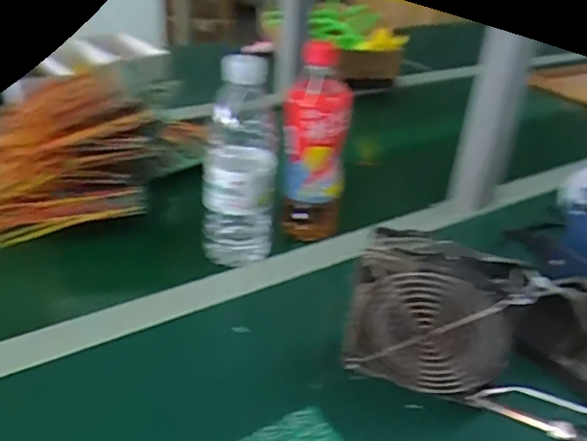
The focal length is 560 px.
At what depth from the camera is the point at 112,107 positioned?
64.8 cm

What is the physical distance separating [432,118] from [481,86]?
0.35 m

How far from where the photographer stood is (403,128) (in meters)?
1.16

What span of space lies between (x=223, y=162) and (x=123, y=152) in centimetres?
15.3

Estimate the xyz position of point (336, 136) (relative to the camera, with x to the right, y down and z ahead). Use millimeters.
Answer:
(44, -87, 578)

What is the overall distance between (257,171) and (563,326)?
312 mm

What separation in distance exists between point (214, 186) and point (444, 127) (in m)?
0.59

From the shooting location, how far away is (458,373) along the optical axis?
1.410ft

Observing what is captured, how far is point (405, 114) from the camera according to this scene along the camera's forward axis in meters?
1.11

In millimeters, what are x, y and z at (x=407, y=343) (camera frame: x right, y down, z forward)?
(88, 96, 432)

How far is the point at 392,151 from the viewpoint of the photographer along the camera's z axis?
49.58 inches

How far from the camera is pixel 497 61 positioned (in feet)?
2.04

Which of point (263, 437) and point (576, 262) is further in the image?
point (576, 262)

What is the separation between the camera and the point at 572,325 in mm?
457

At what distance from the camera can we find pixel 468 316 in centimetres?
40.1

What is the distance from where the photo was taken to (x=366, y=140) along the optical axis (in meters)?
1.31

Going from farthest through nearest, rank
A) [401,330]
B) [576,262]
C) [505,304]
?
1. [576,262]
2. [401,330]
3. [505,304]

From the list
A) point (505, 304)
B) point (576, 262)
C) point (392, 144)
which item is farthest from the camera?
point (392, 144)

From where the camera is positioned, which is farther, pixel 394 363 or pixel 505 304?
pixel 394 363

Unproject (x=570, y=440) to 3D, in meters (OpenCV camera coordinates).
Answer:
(0.179, 0.143, 0.361)

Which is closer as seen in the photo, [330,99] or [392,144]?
[330,99]

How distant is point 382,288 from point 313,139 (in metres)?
0.21

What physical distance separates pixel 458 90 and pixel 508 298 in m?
0.55
